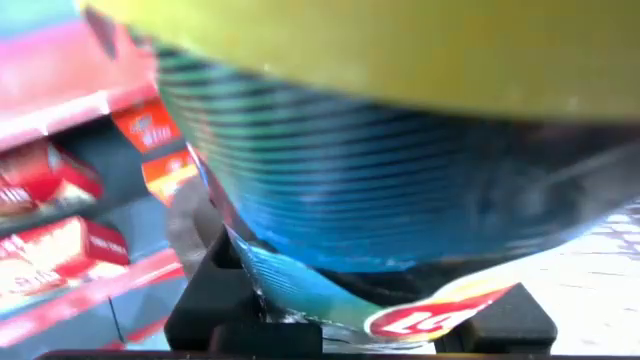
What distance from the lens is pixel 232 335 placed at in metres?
0.068

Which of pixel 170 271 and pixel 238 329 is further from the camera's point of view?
pixel 170 271

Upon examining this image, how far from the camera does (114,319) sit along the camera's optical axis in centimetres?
49.1

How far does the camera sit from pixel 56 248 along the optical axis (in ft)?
1.366

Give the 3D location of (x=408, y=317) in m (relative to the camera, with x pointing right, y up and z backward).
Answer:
(0.017, -0.027, -0.065)

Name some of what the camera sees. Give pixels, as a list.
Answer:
- can (380,200)

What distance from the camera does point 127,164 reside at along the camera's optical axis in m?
0.573

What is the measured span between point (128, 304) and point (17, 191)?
223mm

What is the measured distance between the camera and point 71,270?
0.429m

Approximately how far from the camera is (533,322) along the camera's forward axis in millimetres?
76

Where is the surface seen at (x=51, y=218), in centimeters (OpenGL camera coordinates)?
(-41.1, -6.1, -49.7)

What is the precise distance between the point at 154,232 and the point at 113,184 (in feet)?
0.375

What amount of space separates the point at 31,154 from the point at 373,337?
599 millimetres

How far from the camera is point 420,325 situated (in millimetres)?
69

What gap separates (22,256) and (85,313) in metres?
0.131

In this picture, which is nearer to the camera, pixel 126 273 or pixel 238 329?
pixel 238 329

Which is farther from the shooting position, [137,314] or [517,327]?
[137,314]

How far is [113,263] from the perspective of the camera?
0.474 m
